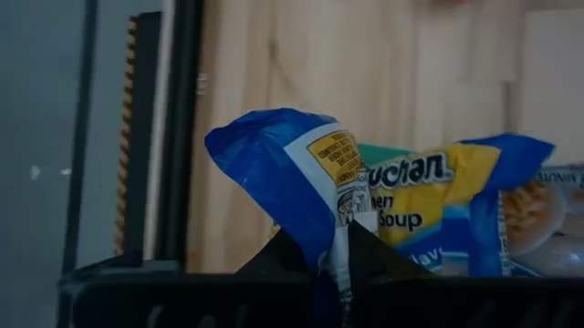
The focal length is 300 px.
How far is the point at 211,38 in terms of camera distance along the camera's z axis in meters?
0.26

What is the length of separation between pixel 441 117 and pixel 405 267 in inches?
7.34

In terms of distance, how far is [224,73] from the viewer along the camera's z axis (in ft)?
0.83

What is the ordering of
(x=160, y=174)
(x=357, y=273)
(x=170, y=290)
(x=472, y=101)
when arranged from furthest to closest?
1. (x=160, y=174)
2. (x=472, y=101)
3. (x=357, y=273)
4. (x=170, y=290)

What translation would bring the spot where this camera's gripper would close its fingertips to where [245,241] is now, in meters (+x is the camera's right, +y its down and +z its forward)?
(-0.050, 0.042, 0.131)

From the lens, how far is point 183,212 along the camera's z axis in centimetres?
24.3

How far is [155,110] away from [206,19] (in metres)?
0.09

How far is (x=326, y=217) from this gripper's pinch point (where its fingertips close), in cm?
2.6

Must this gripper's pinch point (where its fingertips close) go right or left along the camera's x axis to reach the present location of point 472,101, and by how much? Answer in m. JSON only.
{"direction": "right", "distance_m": 0.119}

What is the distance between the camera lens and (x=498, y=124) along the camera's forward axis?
8.22 inches

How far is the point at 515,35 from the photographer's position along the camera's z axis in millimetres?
210

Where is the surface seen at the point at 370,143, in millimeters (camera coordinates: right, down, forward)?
(58, -18, 225)

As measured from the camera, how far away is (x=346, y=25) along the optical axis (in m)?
0.23

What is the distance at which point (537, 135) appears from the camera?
20.4 centimetres

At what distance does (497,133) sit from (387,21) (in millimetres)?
117

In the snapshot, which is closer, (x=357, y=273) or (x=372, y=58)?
(x=357, y=273)

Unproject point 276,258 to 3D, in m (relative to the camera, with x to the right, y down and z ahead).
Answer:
(-0.004, 0.020, 0.065)

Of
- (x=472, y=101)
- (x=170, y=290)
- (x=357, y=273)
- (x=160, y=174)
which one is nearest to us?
(x=170, y=290)

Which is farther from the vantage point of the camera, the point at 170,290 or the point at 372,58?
the point at 372,58

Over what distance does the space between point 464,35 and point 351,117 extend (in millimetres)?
102

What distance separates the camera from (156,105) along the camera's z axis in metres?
0.25

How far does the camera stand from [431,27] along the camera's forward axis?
222 millimetres

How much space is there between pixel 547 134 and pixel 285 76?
195mm

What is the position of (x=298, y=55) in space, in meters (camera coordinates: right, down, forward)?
(0.004, -0.092, 0.241)

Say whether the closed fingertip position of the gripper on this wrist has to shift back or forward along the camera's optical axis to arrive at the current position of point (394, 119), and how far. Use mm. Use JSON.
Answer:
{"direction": "forward", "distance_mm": 114}

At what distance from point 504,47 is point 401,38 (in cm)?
7.1
